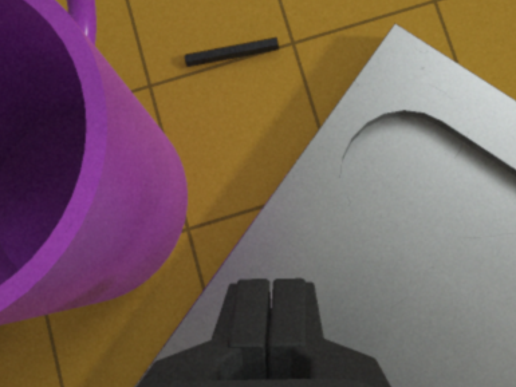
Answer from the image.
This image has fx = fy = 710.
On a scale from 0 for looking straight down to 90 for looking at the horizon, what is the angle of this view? 10 degrees.
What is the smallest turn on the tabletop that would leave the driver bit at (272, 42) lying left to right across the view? 10 degrees.
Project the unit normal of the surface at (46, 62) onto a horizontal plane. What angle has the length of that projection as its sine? 87 degrees.
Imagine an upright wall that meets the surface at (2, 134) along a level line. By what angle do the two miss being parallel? 3 degrees.
